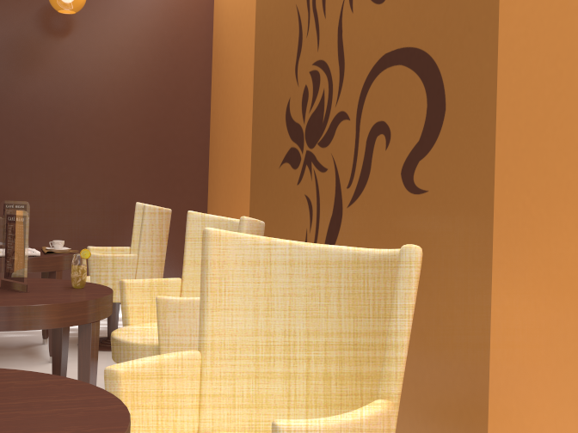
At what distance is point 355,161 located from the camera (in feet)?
11.7

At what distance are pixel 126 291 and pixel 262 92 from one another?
2008 mm

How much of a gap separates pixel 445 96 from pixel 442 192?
34 centimetres

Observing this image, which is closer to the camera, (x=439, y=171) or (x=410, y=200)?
(x=439, y=171)

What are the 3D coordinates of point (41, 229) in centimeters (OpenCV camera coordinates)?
(-211, 11, 641)

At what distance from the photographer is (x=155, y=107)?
669cm

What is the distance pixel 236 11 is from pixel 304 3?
1.77 meters

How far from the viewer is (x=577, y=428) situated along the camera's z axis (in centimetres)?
208

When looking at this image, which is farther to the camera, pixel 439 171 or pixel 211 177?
pixel 211 177

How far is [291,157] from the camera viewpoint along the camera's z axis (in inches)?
178

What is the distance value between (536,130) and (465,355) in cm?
81

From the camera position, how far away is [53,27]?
637 cm

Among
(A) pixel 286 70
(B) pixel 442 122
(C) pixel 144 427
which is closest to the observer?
(C) pixel 144 427

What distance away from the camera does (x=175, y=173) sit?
6766mm

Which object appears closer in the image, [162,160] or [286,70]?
[286,70]

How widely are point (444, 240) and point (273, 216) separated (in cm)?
217

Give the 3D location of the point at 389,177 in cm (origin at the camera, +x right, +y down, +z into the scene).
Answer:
(42, -16, 321)

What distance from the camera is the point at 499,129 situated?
2.44m

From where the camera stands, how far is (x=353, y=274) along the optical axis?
2024mm

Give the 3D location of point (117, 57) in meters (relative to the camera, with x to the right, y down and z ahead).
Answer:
(-1.50, -1.39, 6.56)

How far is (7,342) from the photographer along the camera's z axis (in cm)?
536

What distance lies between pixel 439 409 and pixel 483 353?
38 centimetres

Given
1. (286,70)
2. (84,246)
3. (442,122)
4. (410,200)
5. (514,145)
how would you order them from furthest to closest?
(84,246), (286,70), (410,200), (442,122), (514,145)
